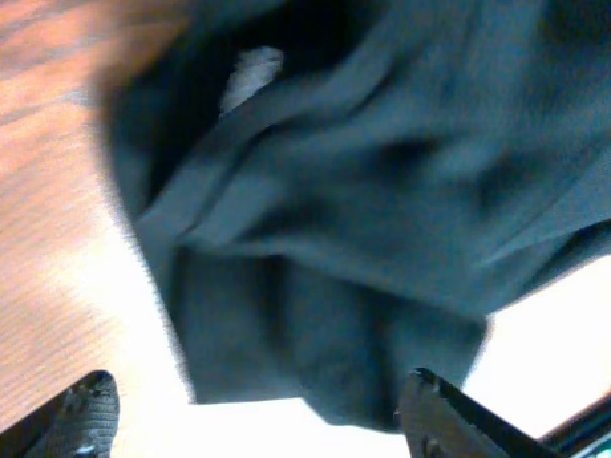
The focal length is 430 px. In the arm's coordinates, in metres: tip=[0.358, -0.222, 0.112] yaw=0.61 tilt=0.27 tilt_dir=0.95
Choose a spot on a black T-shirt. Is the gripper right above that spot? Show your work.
Black T-shirt: at (364, 226)
Going straight down, the gripper lands at: (197, 225)
Error right in the picture ≈ 0.084 m
Error up in the picture ≈ -0.006 m
Picture right, in the arm's axes = (cos(yaw), sin(yaw)) = (cos(0.61), sin(0.61)) = (0.820, 0.573)
Picture up, in the arm's axes = (-sin(yaw), cos(yaw)) = (-0.573, 0.820)
Move = error right · picture right + error up · picture up = 0.084 · (0.820, 0.573) + (-0.006) · (-0.573, 0.820) = (0.072, 0.043) m
Target = tip + move = (0.358, -0.222) + (0.072, 0.043) = (0.430, -0.179) m
Length of the move = √(0.072² + 0.043²) = 0.084 m
Lined up (within 0.02 m)? 0.084 ≥ 0.02, so no
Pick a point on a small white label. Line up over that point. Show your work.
Small white label: at (255, 72)
Going straight down, the gripper lands at: (197, 225)
Error right in the picture ≈ 0.028 m
Error up in the picture ≈ 0.067 m
Picture right, in the arm's axes = (cos(yaw), sin(yaw)) = (cos(0.61), sin(0.61)) = (0.820, 0.573)
Picture up, in the arm's axes = (-sin(yaw), cos(yaw)) = (-0.573, 0.820)
Move = error right · picture right + error up · picture up = 0.028 · (0.820, 0.573) + 0.067 · (-0.573, 0.820) = (-0.015, 0.071) m
Target = tip + move = (0.358, -0.222) + (-0.015, 0.071) = (0.343, -0.151) m
Length of the move = √((-0.015)² + 0.071²) = 0.073 m
Lined up to begin with (within 0.02 m)? 0.073 ≥ 0.02, so no
